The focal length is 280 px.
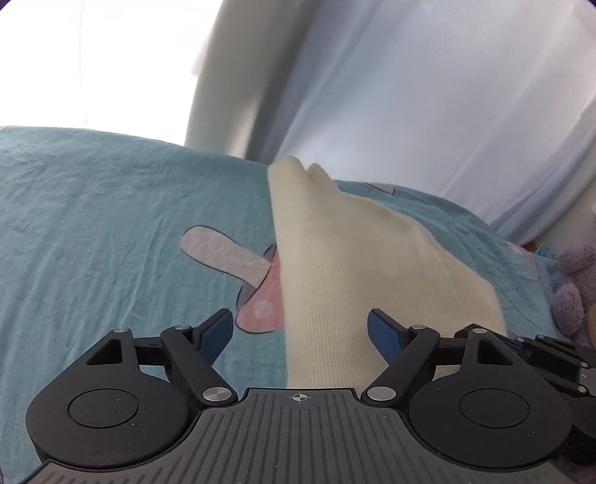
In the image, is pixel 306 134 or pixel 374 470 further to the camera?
pixel 306 134

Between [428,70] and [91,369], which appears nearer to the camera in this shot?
[91,369]

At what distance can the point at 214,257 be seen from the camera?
0.223 metres

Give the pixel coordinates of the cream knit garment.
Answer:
(346, 268)

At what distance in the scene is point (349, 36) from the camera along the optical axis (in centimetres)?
27.2

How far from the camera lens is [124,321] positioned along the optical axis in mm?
164

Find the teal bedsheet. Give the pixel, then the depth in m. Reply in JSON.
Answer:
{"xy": [93, 223], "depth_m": 0.199}

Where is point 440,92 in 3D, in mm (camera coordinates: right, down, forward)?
(220, -238, 337)

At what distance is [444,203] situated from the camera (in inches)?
18.02

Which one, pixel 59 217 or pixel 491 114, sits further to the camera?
pixel 491 114

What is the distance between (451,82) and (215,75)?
0.338 meters

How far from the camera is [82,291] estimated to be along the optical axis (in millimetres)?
162

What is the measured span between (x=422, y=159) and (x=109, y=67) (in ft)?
1.692

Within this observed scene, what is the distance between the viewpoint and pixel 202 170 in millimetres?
281

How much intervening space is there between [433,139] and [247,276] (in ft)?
1.284

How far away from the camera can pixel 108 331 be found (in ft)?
0.505

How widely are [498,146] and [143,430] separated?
1.985 feet

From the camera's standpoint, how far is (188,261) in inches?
8.40

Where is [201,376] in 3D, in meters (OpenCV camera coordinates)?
(-0.027, 0.036, 0.067)
